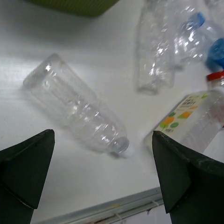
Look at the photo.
Relative to where the hand is now, is the large square bottle at pixel column 196, row 119 left or right?
Right.
Estimate the camera's range to the large square bottle at pixel column 196, row 119. (Unit: centimetres) Round it.
~35 centimeters.
